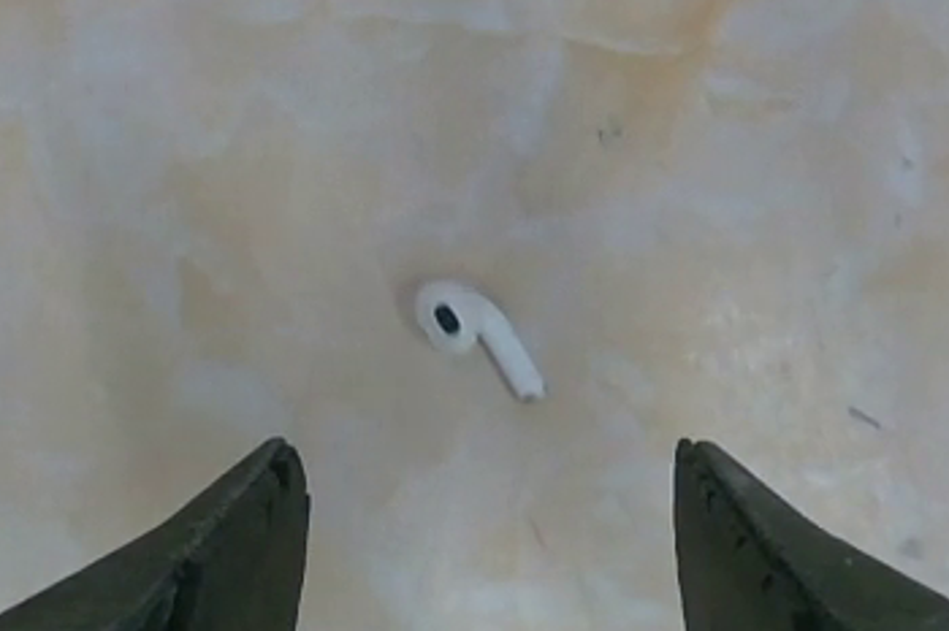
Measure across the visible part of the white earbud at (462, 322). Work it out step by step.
True size ~ 2.8 cm
Edge pixels: (416, 295), (535, 366)
Size in the image = sqrt((535 - 416)**2 + (366 - 295)**2) = 139 px
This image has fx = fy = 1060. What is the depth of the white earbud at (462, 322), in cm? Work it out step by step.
Distance from the camera = focal length * true size / size in the image = 1060 * 2.8 / 139 = 21.4 cm
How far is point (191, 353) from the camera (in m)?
0.22
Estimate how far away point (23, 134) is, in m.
0.21
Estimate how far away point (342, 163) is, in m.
0.22
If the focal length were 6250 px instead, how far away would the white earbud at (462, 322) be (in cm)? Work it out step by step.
Distance from the camera = focal length * true size / size in the image = 6250 * 2.8 / 139 = 125.9 cm
